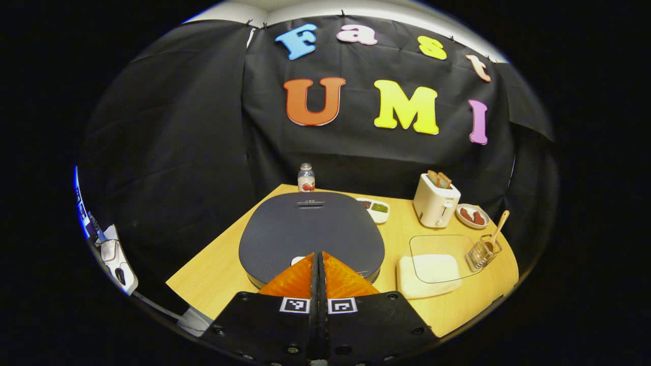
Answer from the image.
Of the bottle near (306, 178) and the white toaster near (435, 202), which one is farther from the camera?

The bottle

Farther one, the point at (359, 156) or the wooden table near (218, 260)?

The point at (359, 156)

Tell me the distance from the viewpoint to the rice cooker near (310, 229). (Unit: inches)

8.5 inches

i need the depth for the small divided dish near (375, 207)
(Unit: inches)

24.5 inches

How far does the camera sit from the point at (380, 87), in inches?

23.9 inches

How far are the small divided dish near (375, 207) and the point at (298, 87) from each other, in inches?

28.9 inches

